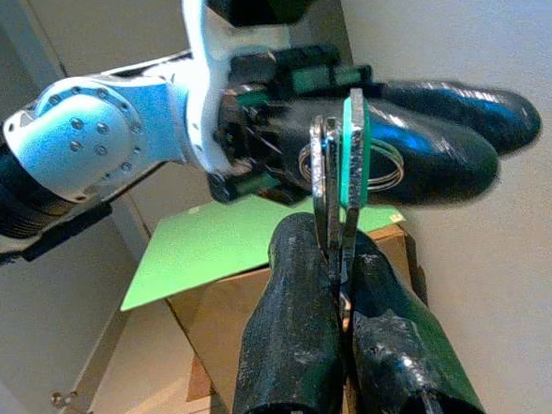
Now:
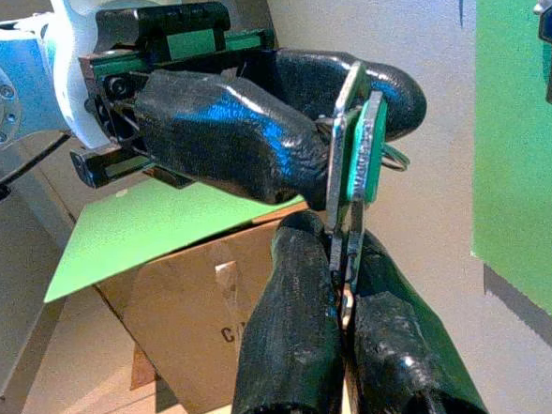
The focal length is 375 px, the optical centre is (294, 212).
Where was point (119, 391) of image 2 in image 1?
[176, 400]
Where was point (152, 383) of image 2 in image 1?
[207, 397]
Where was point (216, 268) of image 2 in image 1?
hidden
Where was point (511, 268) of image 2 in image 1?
out of view
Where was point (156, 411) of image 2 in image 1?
out of view
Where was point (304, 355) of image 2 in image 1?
on the gripper
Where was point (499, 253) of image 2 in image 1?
out of view
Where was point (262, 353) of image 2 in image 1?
on the gripper
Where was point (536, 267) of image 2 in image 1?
out of view
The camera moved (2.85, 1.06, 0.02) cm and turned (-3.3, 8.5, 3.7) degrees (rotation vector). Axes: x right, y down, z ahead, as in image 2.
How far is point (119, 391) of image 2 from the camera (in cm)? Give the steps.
In image 1: (176, 400)
Lens distortion: small
Corrected for the turn = (176, 400) rotated by (3.3, -8.5, -3.7) degrees = (128, 393)
Disparity in x = 128 - 119 = 9 px, too small to triangulate
Depth by eye ~ 111.1 cm
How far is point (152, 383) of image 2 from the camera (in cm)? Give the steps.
In image 1: (207, 397)
Lens distortion: small
Corrected for the turn = (207, 397) rotated by (3.3, -8.5, -3.7) degrees = (161, 385)
Disparity in x = 161 - 152 = 9 px, too small to triangulate
Depth by eye ~ 109.9 cm
